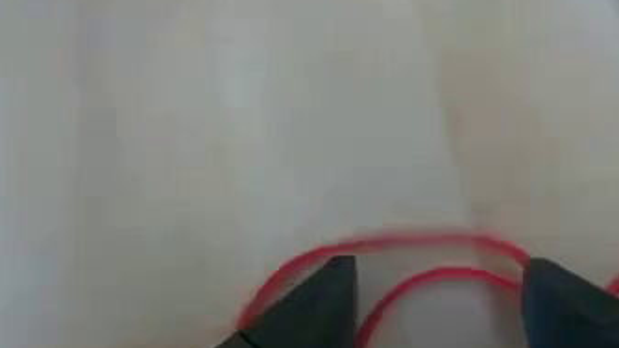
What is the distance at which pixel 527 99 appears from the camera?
12.0cm

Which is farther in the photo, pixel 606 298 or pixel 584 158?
pixel 584 158

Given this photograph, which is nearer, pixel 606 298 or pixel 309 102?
pixel 606 298

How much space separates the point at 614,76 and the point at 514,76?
22 millimetres

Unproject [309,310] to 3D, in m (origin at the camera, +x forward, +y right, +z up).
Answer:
(0.083, 0.000, -0.019)

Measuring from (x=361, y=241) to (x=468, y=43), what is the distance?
0.047 meters

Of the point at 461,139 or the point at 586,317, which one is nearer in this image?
the point at 586,317

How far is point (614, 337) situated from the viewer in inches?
2.73

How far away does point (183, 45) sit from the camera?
4.81 inches

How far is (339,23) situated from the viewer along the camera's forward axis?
4.85 inches

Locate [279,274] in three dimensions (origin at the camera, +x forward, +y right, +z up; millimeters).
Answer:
(113, -5, -19)

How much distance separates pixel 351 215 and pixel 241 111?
30 mm

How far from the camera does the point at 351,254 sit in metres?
0.113

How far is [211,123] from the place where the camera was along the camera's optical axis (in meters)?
0.119

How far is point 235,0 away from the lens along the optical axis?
0.124 m

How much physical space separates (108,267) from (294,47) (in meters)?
0.055

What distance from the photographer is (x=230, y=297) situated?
112 millimetres

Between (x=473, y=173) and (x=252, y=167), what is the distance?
0.043 metres

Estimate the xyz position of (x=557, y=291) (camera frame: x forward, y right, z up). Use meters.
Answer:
(0.086, 0.038, -0.018)

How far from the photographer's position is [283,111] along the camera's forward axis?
119 mm
